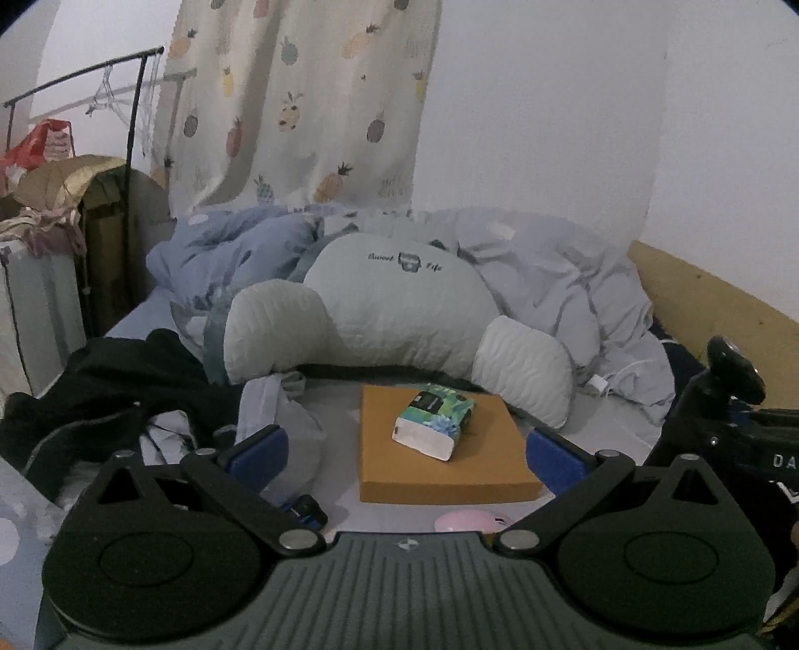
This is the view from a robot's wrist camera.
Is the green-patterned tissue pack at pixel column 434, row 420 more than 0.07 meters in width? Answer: yep
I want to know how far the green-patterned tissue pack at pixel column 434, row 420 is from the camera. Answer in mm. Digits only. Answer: 552
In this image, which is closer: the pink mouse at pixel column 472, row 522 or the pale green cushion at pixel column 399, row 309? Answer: pink mouse
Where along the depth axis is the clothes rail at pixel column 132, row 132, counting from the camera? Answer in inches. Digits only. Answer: 34.4
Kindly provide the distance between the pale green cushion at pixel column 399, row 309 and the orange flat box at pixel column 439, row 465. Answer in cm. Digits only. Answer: 30.4
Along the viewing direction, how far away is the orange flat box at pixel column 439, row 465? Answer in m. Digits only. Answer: 0.540
